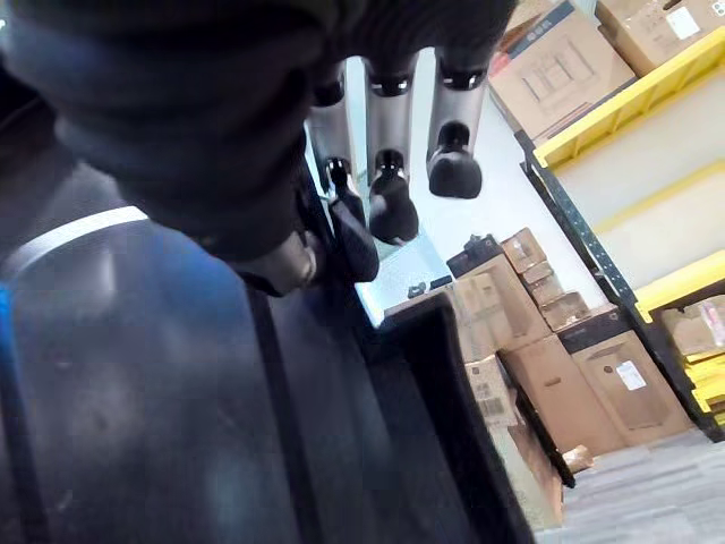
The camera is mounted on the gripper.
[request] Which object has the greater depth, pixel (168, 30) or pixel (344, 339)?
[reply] pixel (344, 339)
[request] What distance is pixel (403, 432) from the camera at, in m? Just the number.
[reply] 0.141
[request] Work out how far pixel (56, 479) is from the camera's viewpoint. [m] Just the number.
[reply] 0.151
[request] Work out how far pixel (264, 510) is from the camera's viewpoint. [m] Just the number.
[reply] 0.144
